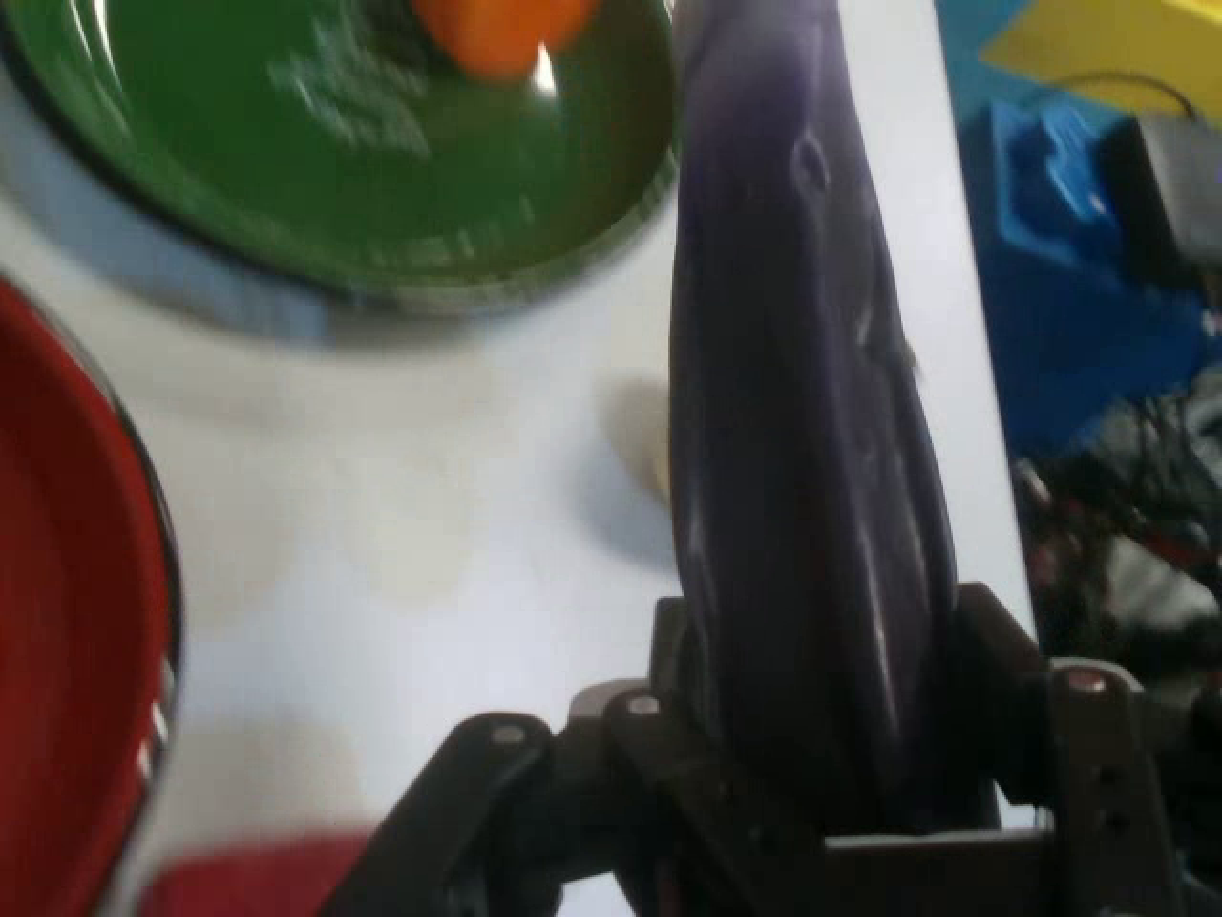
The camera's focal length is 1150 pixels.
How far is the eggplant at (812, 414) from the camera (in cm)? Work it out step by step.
True span ≈ 3.6 cm
Opposite edges: (672, 431), (918, 402)
Span in the image = √((918 - 672)² + (431 - 402)²) = 248 px
Distance = focal length · true span / span in the image = 1150 · 3.6 / 248 = 16.7 cm
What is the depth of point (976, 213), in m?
0.998
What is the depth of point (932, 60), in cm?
55.0
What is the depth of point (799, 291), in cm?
16.2
